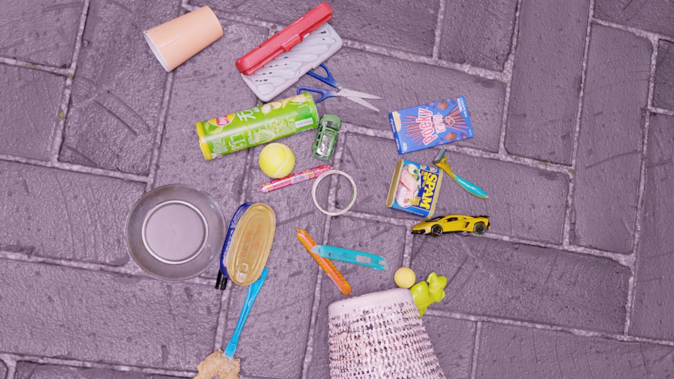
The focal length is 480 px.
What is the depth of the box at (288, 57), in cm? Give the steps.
Opposite edges: (240, 72), (332, 9)
True size parallel to the image plane ≈ 20.8 cm
Size in the image = √((332 - 240)² + (72 - 9)²) = 112 px
Distance from the camera = focal length · true size / size in the image = 480 · 20.8 / 112 = 89.1 cm
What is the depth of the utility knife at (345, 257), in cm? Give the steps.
Opposite edges: (311, 248), (389, 265)
True size parallel to the image plane ≈ 15.0 cm
Size in the image = √((389 - 311)² + (265 - 248)²) = 80 px
Distance from the camera = focal length · true size / size in the image = 480 · 15.0 / 80 = 90.0 cm
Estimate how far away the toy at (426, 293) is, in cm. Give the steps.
Opposite edges: (415, 303), (447, 278)
True size parallel to the image plane ≈ 7.8 cm
Size in the image = √((447 - 415)² + (303 - 278)²) = 41 px
Distance from the camera = focal length · true size / size in the image = 480 · 7.8 / 41 = 91.3 cm
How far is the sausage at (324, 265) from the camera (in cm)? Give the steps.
Opposite edges: (297, 228), (350, 294)
True size parallel to the image plane ≈ 15.9 cm
Size in the image = √((350 - 297)² + (294 - 228)²) = 85 px
Distance from the camera = focal length · true size / size in the image = 480 · 15.9 / 85 = 89.8 cm
